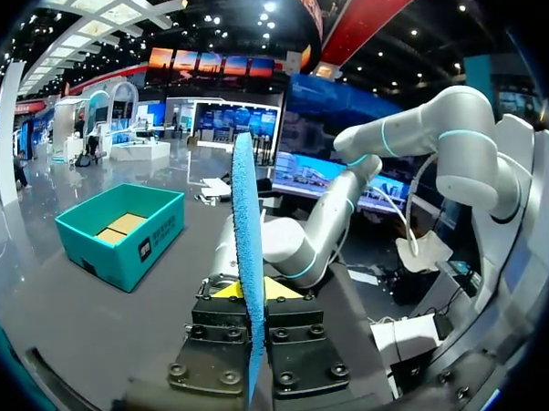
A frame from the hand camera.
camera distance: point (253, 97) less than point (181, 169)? No.
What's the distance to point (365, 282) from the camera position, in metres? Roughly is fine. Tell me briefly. Its depth is about 1.6 m.
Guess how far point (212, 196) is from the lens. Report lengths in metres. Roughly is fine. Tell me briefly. Point (212, 196) sits about 3.1 m away.
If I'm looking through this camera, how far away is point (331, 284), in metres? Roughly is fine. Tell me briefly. Its depth is about 0.5 m.
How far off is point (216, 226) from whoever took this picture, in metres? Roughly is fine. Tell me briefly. Around 0.7 m.
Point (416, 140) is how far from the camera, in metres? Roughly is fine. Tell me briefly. 0.3 m or so.
